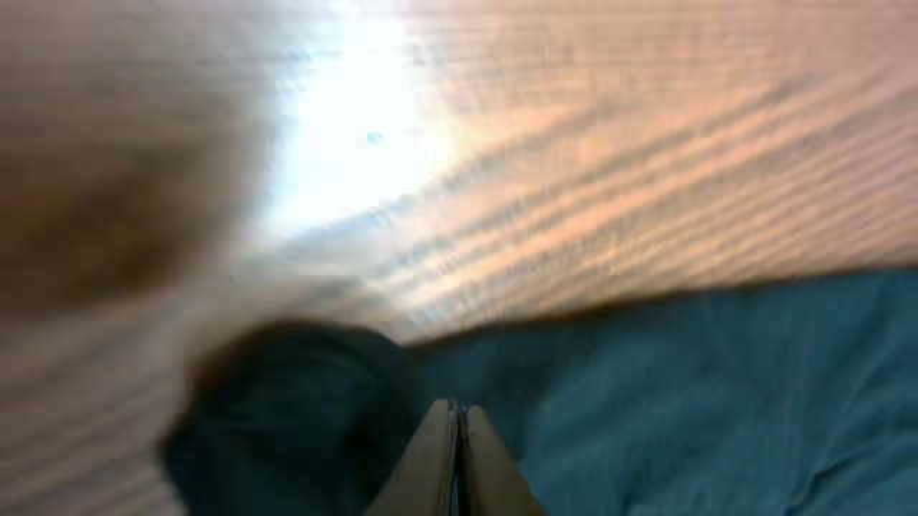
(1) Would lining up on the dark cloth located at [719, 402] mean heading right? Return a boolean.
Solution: true
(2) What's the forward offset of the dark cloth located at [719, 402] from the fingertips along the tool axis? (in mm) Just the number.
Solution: 89
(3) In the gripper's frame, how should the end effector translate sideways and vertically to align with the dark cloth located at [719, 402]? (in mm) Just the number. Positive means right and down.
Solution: 118, 78
